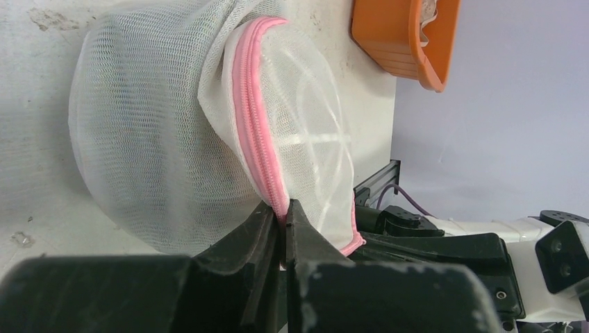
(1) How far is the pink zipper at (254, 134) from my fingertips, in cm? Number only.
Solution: 4.2
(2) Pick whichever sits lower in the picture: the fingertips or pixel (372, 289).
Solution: pixel (372, 289)
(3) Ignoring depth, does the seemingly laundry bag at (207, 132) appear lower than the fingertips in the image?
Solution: no
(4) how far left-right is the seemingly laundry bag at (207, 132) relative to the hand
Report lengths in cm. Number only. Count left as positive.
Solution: +3.6
